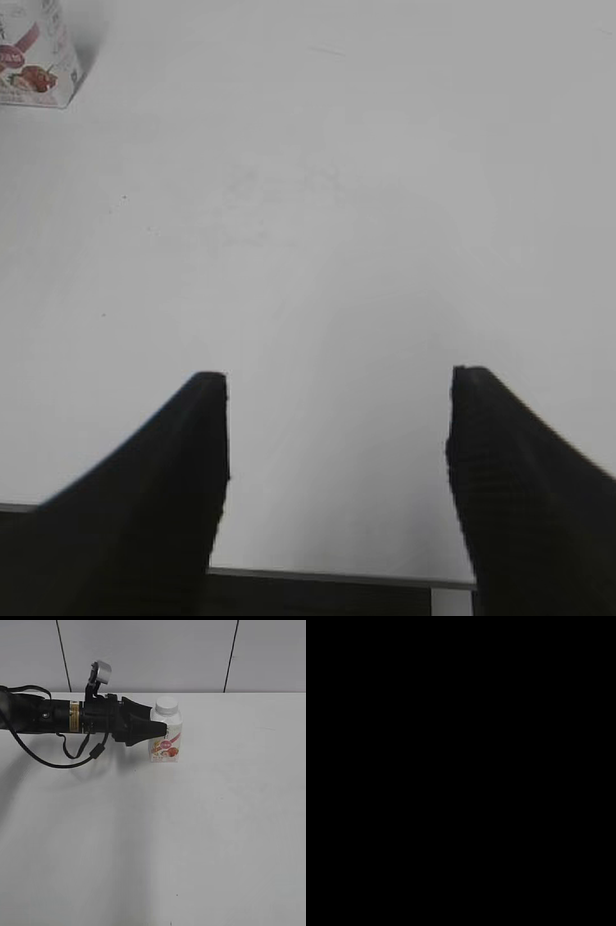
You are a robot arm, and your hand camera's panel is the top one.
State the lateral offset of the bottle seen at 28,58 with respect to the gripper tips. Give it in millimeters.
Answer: left: 214 millimetres
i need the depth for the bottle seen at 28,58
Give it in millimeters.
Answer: roughly 448 millimetres
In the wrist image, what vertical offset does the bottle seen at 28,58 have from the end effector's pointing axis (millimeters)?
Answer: up: 33 millimetres
